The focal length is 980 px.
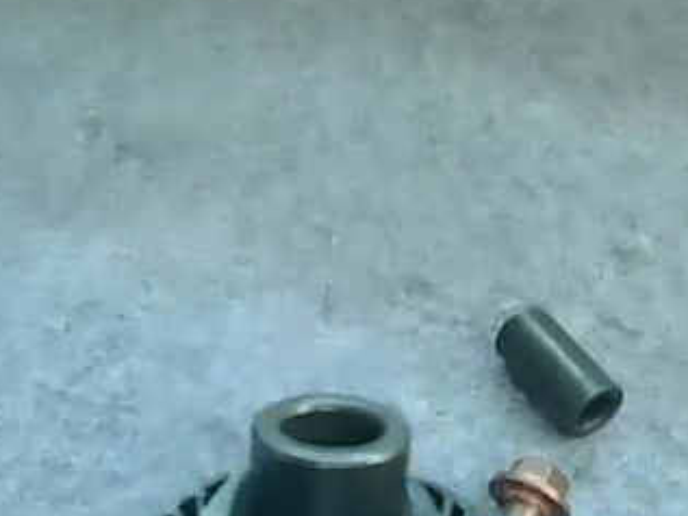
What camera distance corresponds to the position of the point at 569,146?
33.9 centimetres

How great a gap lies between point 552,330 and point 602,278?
0.04 m

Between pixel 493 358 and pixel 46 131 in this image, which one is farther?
pixel 46 131

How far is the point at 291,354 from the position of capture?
0.932 ft

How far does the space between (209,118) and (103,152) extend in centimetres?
4.1

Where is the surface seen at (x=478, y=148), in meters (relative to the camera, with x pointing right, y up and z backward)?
(0.047, 0.038, -0.344)

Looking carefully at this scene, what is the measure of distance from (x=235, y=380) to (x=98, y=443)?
4.1cm

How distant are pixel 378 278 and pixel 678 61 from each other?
6.02 inches

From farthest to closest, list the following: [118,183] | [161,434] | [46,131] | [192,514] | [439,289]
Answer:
1. [46,131]
2. [118,183]
3. [439,289]
4. [161,434]
5. [192,514]

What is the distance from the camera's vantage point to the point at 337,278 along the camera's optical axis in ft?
1.00

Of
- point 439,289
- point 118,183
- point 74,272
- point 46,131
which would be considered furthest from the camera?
point 46,131

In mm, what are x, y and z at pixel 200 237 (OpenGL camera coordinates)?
(-47, 7, -326)

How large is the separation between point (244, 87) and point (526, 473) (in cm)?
21.3

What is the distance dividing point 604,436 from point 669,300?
0.05m

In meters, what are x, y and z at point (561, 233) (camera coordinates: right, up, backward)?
(0.069, 0.008, -0.309)

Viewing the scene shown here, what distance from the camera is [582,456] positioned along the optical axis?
0.814 feet

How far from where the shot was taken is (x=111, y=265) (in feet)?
1.05

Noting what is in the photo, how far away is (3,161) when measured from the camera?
36.8cm

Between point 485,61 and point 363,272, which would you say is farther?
point 485,61

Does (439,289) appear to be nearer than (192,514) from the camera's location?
No

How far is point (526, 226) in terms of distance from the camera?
312mm

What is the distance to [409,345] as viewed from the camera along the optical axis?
11.08 inches

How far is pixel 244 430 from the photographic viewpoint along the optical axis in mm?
266
